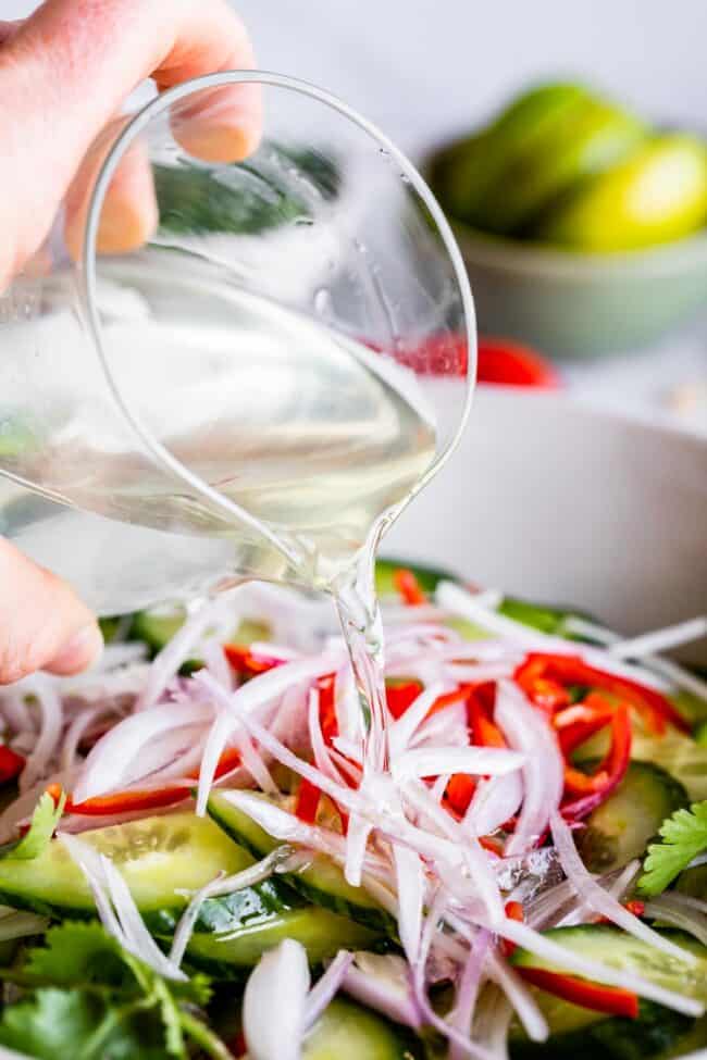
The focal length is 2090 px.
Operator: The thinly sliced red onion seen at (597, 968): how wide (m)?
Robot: 0.003 m
